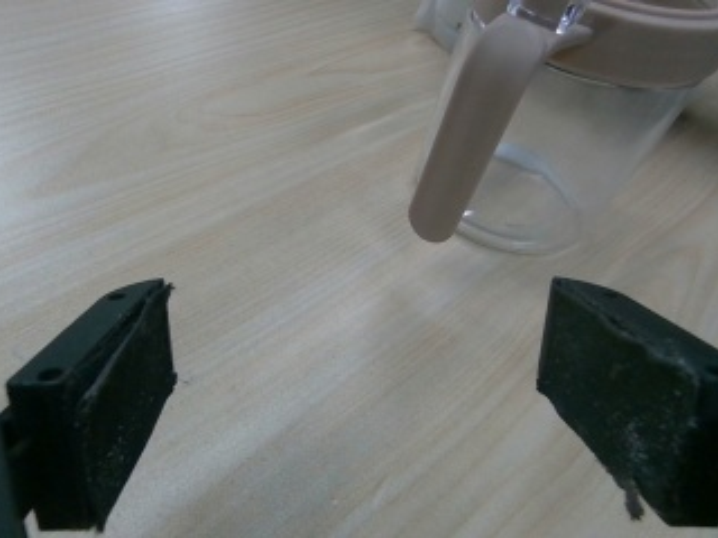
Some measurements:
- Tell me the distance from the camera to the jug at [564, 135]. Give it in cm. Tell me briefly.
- Maybe 16.5 centimetres.
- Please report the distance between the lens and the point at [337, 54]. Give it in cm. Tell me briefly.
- The depth is 29.2 centimetres.
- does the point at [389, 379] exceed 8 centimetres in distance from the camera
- yep
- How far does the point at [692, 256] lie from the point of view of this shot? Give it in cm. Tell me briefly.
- Roughly 22.2 centimetres.
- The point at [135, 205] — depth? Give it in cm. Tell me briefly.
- About 18.4 centimetres.
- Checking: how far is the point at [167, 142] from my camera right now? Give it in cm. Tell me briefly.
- Maybe 21.2 centimetres.
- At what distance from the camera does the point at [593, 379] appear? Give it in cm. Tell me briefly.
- The point at [593, 379] sits about 8.4 centimetres away.
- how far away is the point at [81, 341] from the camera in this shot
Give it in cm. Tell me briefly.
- Close to 6.9 centimetres.
